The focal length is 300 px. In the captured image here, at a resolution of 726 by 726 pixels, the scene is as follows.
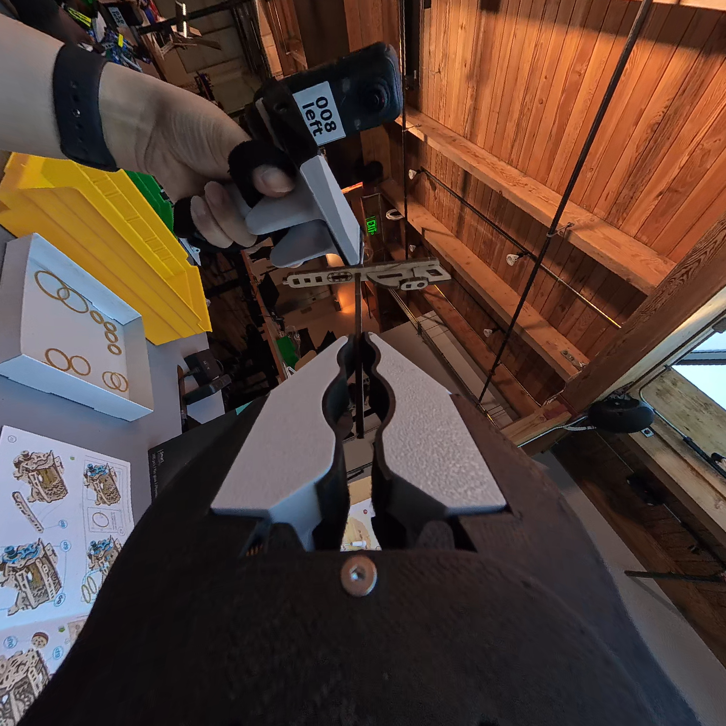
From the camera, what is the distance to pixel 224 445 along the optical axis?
0.079 metres

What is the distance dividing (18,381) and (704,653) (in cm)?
504.1

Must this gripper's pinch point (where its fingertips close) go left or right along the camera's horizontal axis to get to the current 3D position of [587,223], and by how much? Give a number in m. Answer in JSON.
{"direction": "right", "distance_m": 1.760}

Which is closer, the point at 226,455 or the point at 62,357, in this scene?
the point at 226,455

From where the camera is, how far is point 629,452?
3098mm

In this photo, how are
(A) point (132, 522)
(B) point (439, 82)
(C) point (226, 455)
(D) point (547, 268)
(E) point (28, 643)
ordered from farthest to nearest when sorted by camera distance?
(B) point (439, 82), (D) point (547, 268), (A) point (132, 522), (E) point (28, 643), (C) point (226, 455)

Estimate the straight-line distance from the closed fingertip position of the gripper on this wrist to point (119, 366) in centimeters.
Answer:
46.0

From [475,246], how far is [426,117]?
1.694 metres

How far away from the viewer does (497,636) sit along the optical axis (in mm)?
44

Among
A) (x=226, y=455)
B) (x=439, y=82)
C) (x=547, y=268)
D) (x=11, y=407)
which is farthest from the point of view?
(x=439, y=82)

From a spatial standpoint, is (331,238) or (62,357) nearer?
(331,238)

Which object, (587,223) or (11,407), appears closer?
(11,407)

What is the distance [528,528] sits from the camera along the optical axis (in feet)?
0.198

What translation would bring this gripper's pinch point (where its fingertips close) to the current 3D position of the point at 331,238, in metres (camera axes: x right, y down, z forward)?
(-0.018, -0.066, 0.042)

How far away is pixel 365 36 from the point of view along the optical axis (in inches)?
150.82

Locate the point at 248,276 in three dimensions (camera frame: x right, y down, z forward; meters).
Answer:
(-1.006, -0.762, 2.687)

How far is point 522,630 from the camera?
4.4 cm

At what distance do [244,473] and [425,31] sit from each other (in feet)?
15.953

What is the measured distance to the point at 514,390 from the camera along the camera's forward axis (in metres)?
4.336

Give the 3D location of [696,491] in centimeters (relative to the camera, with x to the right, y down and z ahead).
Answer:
(262.6, 101.0, 239.7)

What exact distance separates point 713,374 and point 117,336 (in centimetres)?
409.5

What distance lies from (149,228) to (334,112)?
53.1 cm

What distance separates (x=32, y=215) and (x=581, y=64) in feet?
10.461

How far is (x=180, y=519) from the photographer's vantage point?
6.2 centimetres

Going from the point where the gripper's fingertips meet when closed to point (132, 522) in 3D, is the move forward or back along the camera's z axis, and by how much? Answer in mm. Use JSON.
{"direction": "forward", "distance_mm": 192}

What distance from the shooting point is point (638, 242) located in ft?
7.269

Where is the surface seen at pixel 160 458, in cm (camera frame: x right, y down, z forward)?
(-27.7, 13.2, 41.8)
